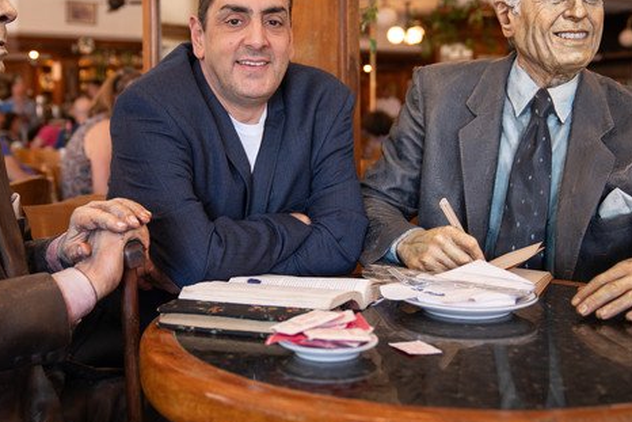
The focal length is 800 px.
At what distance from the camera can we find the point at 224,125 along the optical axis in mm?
2002

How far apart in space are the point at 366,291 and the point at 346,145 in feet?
2.15

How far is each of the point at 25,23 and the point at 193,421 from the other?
1428 cm

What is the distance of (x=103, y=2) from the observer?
48.5ft

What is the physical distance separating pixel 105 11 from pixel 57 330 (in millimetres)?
14574

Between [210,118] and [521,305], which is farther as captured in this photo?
[210,118]

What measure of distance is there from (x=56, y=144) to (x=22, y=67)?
25.5 feet

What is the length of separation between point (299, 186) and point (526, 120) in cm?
60

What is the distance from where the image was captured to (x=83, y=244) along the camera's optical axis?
1.50 metres

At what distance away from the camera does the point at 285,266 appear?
72.1 inches

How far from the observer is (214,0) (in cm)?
197

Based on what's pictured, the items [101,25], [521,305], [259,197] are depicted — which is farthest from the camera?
[101,25]

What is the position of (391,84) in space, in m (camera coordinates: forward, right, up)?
(19.25, 1.80, 3.03)

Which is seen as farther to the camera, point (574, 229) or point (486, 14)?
point (486, 14)

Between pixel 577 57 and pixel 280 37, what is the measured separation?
0.71 m

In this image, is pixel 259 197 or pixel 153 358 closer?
pixel 153 358

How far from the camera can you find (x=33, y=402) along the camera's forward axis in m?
1.35

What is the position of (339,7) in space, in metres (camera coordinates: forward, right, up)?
(2.92, 0.09, 0.75)

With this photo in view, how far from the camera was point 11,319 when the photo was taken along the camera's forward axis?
1.18m

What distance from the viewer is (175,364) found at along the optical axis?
1.16 metres

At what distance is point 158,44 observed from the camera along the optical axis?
306 cm

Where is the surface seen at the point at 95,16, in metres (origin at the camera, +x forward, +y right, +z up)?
(14.72, -4.16, 3.67)

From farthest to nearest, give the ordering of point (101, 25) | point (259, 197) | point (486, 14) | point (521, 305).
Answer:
point (101, 25) > point (486, 14) > point (259, 197) > point (521, 305)
